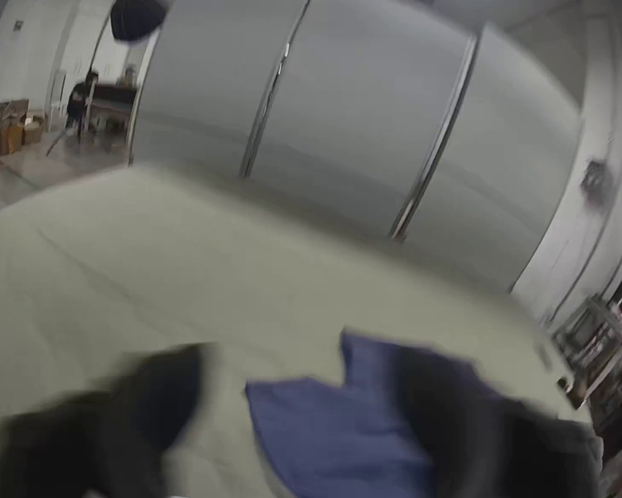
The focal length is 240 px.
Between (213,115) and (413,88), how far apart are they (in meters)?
1.190

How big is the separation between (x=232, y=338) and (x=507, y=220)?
71.88 inches

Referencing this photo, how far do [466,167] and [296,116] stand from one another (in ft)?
3.489

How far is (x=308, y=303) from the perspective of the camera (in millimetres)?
477

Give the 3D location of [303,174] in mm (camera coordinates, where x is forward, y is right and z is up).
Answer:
(1376, -41, 435)

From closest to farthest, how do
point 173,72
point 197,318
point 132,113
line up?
point 197,318 < point 173,72 < point 132,113

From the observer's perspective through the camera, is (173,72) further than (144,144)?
No

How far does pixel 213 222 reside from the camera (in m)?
0.607

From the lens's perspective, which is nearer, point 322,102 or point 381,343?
point 381,343

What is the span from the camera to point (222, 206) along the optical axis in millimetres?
710

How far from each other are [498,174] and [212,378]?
5.792ft

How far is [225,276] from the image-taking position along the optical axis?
450mm

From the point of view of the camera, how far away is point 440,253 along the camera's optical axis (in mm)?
1484

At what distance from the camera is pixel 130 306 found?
29.9cm

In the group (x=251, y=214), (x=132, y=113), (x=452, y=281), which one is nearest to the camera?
(x=251, y=214)

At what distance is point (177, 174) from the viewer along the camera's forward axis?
0.801 m

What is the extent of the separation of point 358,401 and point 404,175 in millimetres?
1290

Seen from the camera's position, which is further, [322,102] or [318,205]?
[318,205]

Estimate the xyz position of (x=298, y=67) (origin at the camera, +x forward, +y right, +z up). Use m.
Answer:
(1.109, -0.062, 1.018)

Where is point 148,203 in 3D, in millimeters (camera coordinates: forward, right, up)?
(553, -441, 120)

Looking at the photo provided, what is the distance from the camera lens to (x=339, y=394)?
319 millimetres

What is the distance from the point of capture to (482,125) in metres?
1.112

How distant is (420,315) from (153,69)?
202.8 cm
